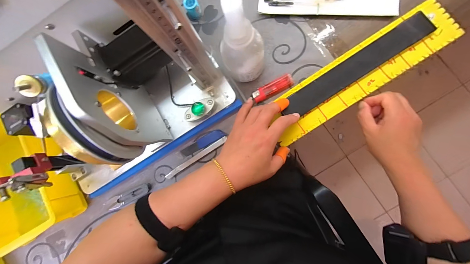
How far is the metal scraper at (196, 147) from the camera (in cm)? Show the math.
Opposite edges: (164, 175), (227, 134)
True size ~ 14.4 cm
Size in pixels = sqrt((227 - 164)**2 + (175 - 134)**2) = 75 px
Focal length ~ 200 px
Distance from the camera = focal length * true size / size in pixels = 200 * 14.4 / 75 = 38.4 cm
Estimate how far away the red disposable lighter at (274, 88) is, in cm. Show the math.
Opposite edges: (252, 98), (292, 78)
True size ~ 8.3 cm
Size in pixels = sqrt((292 - 252)**2 + (98 - 78)**2) = 45 px
Distance from the camera = focal length * true size / size in pixels = 200 * 8.3 / 45 = 36.9 cm
